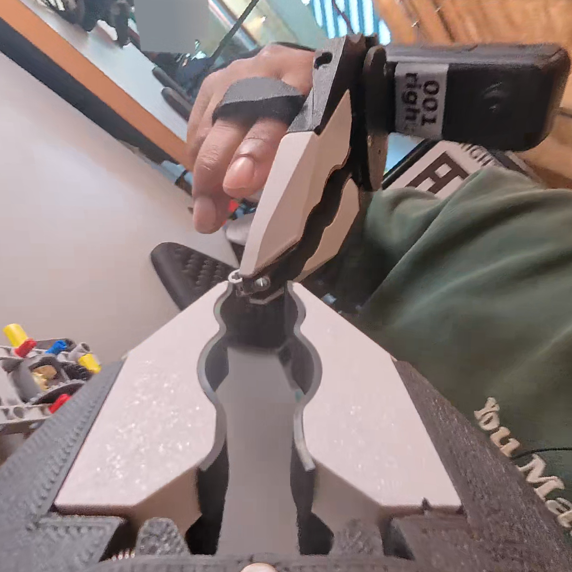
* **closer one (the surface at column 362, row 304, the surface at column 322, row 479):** The surface at column 322, row 479.
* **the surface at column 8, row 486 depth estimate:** 6.0 centimeters.
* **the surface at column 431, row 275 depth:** 38.6 centimeters.
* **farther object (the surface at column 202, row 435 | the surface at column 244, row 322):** The surface at column 244, row 322.
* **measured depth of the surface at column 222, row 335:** 10.3 centimeters.
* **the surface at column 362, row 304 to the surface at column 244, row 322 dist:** 13.4 centimeters.
